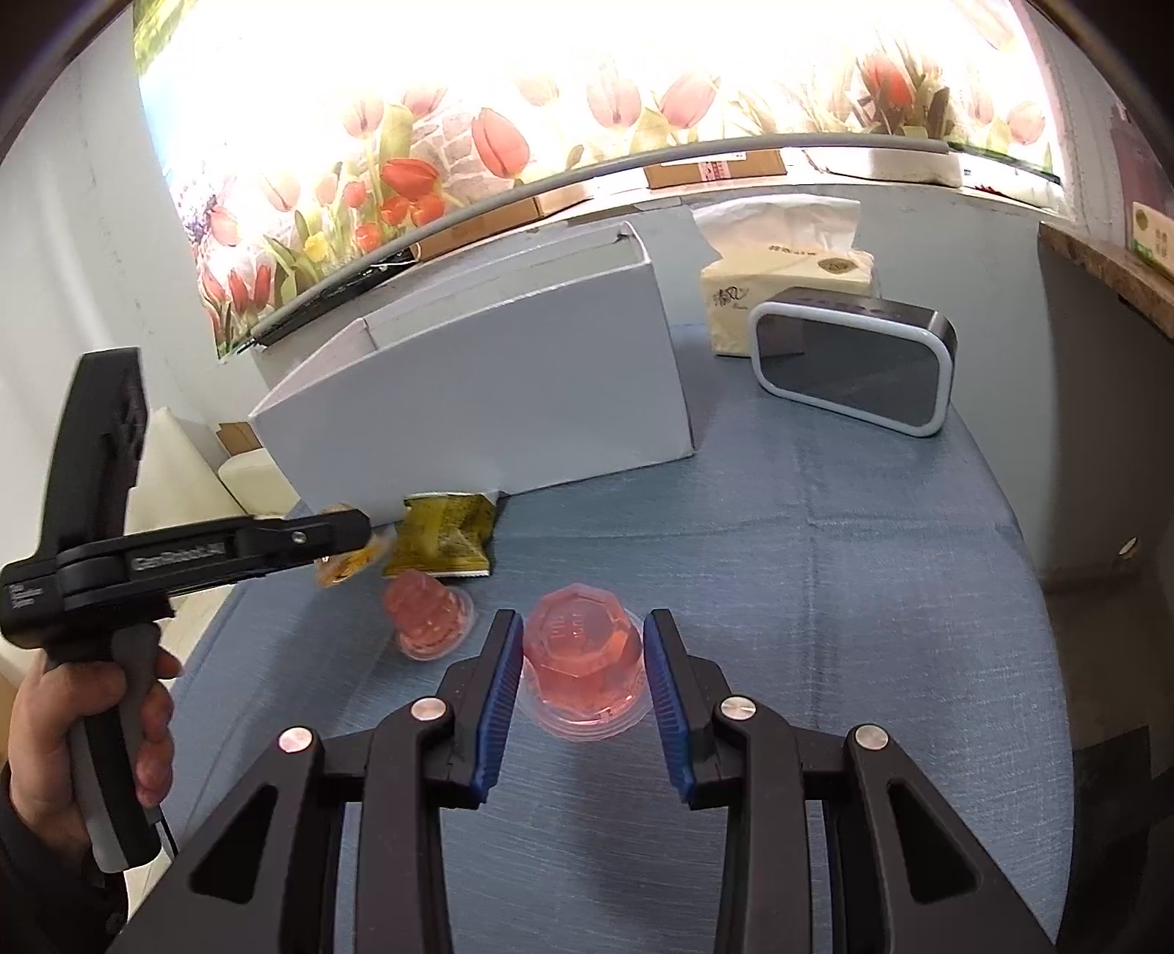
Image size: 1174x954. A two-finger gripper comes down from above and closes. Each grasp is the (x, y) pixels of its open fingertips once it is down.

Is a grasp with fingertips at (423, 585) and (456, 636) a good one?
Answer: Yes

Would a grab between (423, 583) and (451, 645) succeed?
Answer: Yes

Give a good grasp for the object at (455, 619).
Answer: [[385, 624], [477, 609]]

